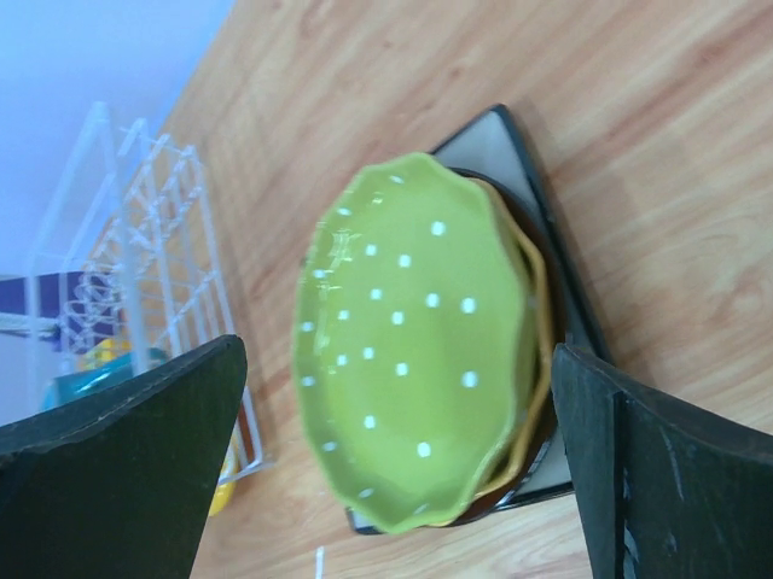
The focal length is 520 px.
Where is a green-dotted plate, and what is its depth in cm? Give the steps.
Pixel: (416, 320)
Endpoints: (390, 162), (435, 522)
Size in the image = sqrt((435 - 390)**2 + (522 - 162)**2) = 363 px
Actual size ~ 18.3 cm
Depth = focal length * actual size / size in the image = 520 * 18.3 / 363 = 26.2 cm
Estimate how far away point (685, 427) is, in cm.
8.2
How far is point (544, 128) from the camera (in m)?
0.301
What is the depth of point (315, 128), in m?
0.459
